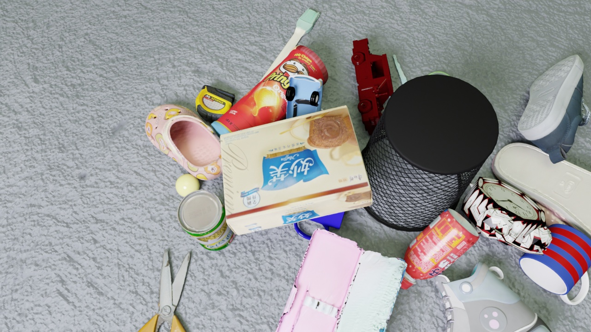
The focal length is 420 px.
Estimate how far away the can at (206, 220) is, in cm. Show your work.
Opposite edges: (192, 192), (220, 249)
Real span ≈ 9.9 cm
Span in the image = √((220 − 192)² + (249 − 192)²) = 64 px
Depth = focal length × real span / span in the image = 420 × 9.9 / 64 = 65.0 cm
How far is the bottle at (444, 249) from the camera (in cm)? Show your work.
Opposite edges: (400, 287), (470, 223)
Real span ≈ 14.2 cm
Span in the image = √((470 − 400)² + (287 − 223)²) = 95 px
Depth = focal length × real span / span in the image = 420 × 14.2 / 95 = 62.8 cm
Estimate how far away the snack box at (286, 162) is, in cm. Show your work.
Opposite edges: (223, 186), (361, 154)
Real span ≈ 21.2 cm
Span in the image = √((361 − 223)² + (186 − 154)²) = 142 px
Depth = focal length × real span / span in the image = 420 × 21.2 / 142 = 62.7 cm
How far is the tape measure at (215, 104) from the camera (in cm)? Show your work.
Opposite edges: (221, 89), (204, 119)
Real span ≈ 6.4 cm
Span in the image = √((221 − 204)² + (119 − 89)²) = 34 px
Depth = focal length × real span / span in the image = 420 × 6.4 / 34 = 79.1 cm
